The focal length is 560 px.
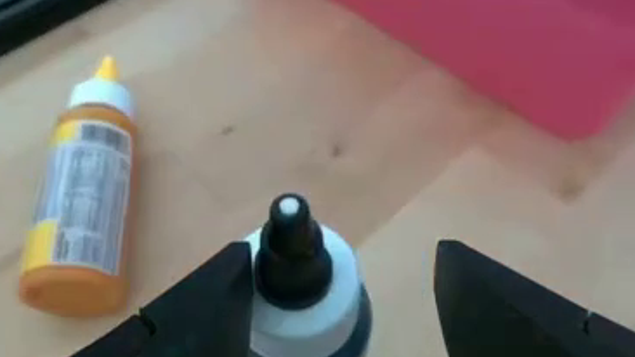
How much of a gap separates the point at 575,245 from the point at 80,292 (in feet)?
0.605

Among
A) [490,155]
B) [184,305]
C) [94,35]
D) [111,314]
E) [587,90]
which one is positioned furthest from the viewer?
[94,35]

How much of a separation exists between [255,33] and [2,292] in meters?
0.173

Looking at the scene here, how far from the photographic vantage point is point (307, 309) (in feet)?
0.341

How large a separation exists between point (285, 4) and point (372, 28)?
5.2 cm

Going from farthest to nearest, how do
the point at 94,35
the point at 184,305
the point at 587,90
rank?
1. the point at 94,35
2. the point at 587,90
3. the point at 184,305

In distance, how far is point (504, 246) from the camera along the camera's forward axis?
22.3 centimetres

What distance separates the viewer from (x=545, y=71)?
0.757 ft

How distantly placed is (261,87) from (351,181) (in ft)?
0.229

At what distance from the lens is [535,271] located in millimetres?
217

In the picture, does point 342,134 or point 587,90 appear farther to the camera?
point 342,134

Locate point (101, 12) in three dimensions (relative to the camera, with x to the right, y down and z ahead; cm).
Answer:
(-12.3, -9.4, 30.9)

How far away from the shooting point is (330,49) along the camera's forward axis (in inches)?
11.37

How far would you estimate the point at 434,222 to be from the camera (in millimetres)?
229

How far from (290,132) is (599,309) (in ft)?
0.465

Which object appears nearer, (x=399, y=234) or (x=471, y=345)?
(x=471, y=345)

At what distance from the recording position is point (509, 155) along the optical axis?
250 mm

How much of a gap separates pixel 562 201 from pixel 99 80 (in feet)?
0.659

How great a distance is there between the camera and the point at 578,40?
20.7cm

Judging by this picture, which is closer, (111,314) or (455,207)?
(111,314)

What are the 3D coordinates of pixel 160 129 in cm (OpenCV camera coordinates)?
(-7.4, -2.3, 25.9)

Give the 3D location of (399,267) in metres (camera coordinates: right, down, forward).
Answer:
(0.031, 0.034, 0.218)

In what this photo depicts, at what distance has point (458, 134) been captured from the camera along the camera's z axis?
10.09 inches
